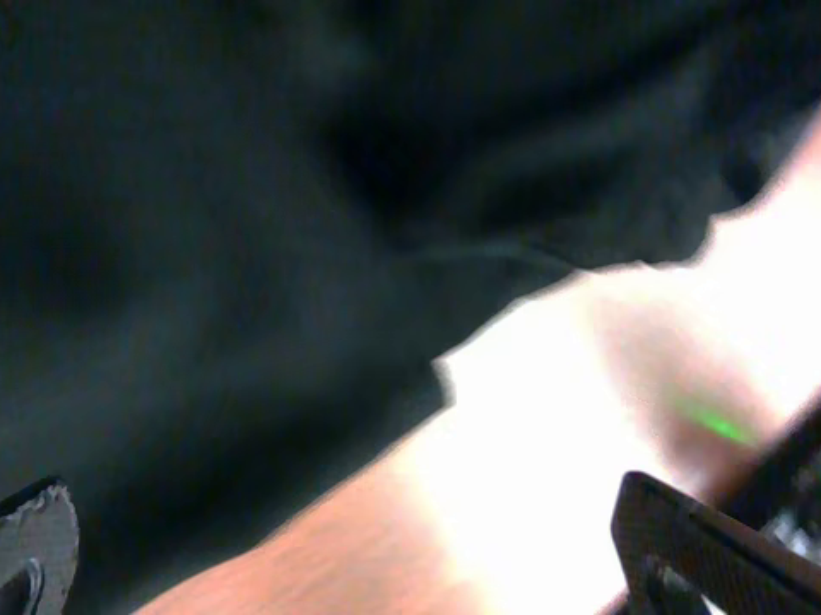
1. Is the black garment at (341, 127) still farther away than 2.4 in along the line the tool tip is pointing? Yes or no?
yes
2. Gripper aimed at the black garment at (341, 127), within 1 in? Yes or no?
no
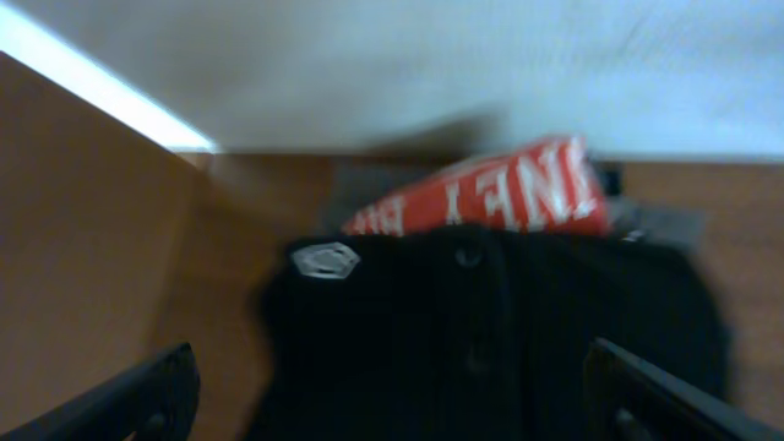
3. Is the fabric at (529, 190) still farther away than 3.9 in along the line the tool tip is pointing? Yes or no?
yes
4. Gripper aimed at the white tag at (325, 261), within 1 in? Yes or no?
no
